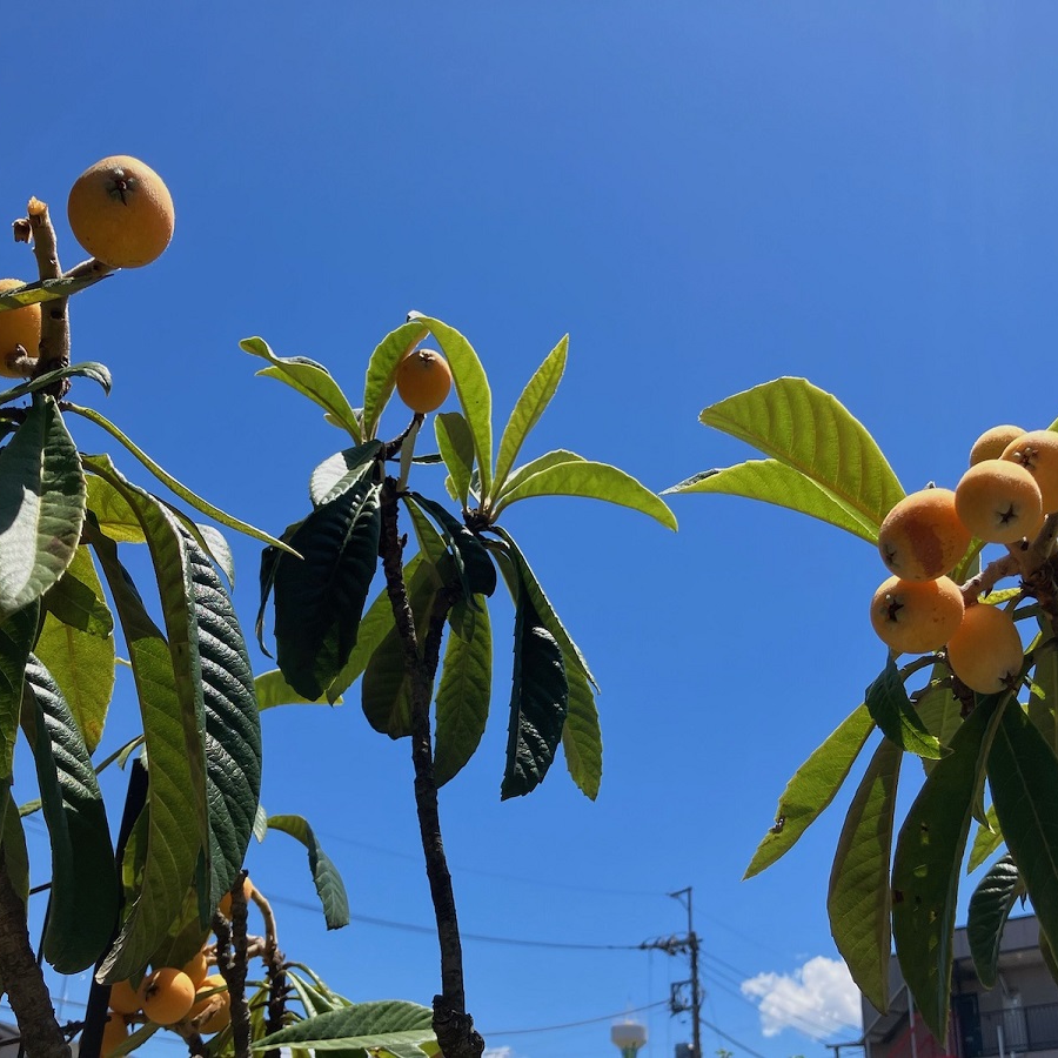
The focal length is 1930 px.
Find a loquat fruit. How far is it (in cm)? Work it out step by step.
Pixel: (121, 212)
Opposite edges: (94, 162), (148, 262)
Apparent size = √((148 − 94)² + (262 − 162)²) = 114 px
True size ≈ 4.7 cm
Depth = focal length × true size / apparent size = 1930 × 4.7 / 114 = 79.6 cm
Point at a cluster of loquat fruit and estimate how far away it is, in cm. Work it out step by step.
Pixel: (945, 538)
Opposite edges: (917, 651), (1038, 432)
Apparent size = √((1038 − 917)² + (651 − 432)²) = 250 px
True size ≈ 11.9 cm
Depth = focal length × true size / apparent size = 1930 × 11.9 / 250 = 91.9 cm
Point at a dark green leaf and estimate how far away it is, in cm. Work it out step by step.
Pixel: (69, 828)
Opposite edges: (38, 658), (92, 964)
Apparent size = √((92 − 38)² + (964 − 658)²) = 311 px
True size ≈ 13.0 cm
Depth = focal length × true size / apparent size = 1930 × 13.0 / 311 = 80.7 cm
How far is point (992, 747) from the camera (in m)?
0.988
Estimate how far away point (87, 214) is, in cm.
79.6
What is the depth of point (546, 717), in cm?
96.7
